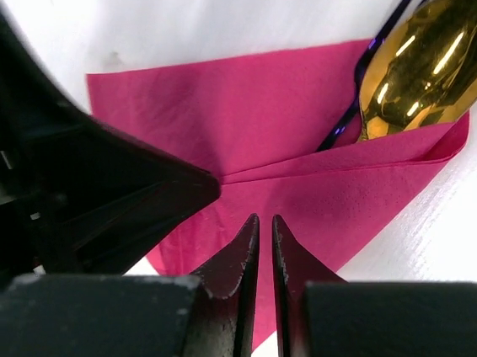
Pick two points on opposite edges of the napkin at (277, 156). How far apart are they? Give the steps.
True size ~ 12.8 cm
Endpoints: (187, 64), (363, 245)
Size in the image = sqrt((363 - 187)**2 + (245 - 64)**2) = 252 px
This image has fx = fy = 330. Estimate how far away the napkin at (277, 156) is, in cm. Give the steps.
Distance = focal length * true size / size in the image = 330 * 12.8 / 252 = 16.8 cm
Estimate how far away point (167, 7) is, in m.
0.171
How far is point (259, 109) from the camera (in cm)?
16.4
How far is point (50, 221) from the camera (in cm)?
10.1
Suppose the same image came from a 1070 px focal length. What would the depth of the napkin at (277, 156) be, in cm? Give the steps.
Distance = focal length * true size / size in the image = 1070 * 12.8 / 252 = 54.3 cm
